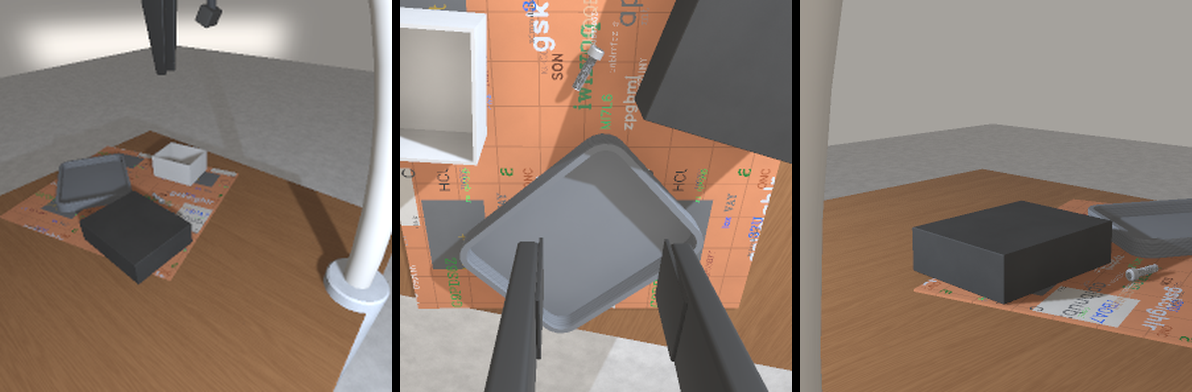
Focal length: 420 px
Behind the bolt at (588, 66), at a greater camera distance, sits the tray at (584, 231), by 10.3 centimetres.
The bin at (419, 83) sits 33.6 centimetres from the camera.
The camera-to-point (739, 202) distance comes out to 43.7 centimetres.
